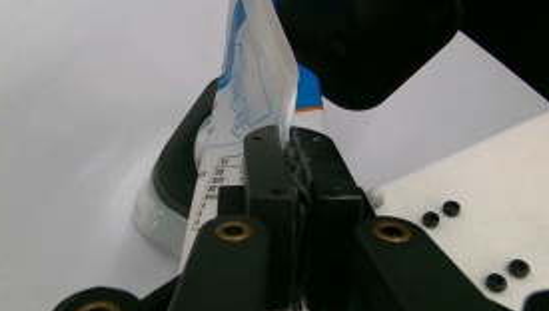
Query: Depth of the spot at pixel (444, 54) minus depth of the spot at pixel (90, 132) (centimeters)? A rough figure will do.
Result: 18
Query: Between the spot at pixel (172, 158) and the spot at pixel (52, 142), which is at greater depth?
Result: spot at pixel (52, 142)
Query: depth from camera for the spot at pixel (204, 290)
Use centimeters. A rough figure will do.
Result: 6
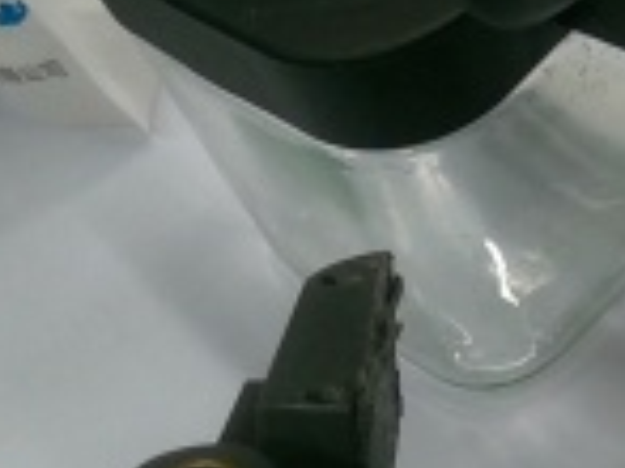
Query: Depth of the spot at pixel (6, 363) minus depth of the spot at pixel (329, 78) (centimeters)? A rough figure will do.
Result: 10
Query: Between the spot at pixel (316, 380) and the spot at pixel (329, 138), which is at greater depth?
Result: spot at pixel (329, 138)
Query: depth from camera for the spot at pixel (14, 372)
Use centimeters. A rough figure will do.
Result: 20
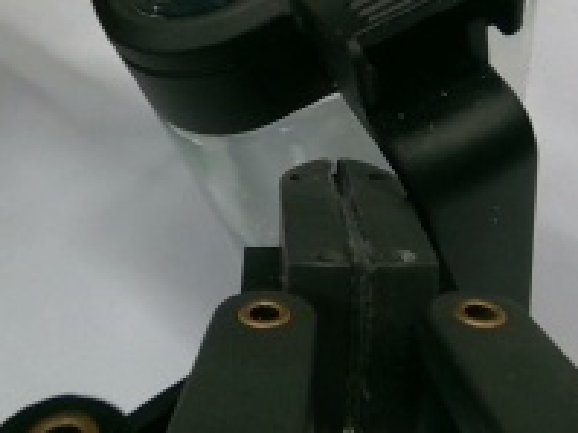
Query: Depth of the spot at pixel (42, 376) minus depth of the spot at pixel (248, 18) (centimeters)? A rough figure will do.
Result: 7
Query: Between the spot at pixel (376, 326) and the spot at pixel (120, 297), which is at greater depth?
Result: spot at pixel (120, 297)
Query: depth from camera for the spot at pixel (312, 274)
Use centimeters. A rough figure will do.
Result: 8
